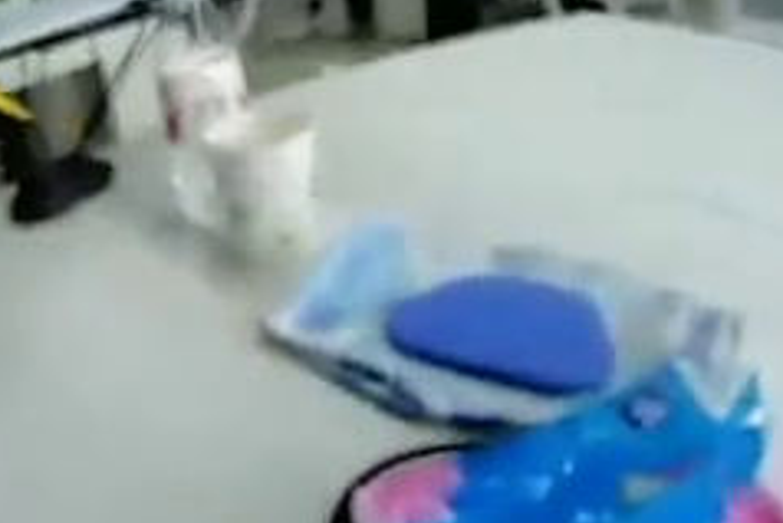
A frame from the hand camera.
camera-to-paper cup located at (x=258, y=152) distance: 14 in
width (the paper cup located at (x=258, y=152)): 2 in
